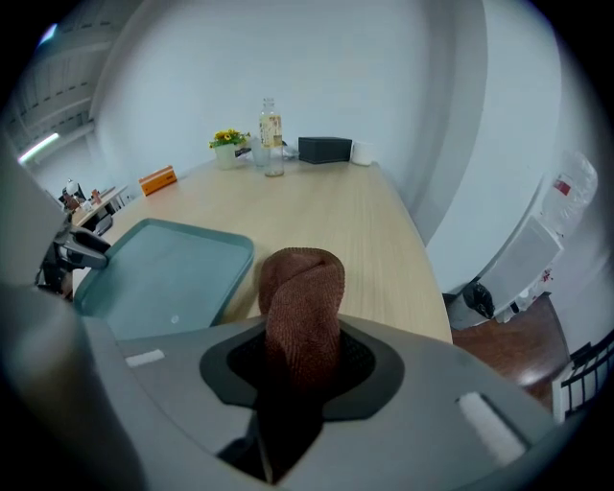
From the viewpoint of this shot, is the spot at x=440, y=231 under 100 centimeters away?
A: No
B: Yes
B: Yes
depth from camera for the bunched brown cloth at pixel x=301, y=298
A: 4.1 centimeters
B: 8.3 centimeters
B: 8.3 centimeters
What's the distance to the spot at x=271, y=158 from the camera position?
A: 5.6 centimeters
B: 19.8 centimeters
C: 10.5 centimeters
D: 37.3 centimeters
D: 37.3 centimeters
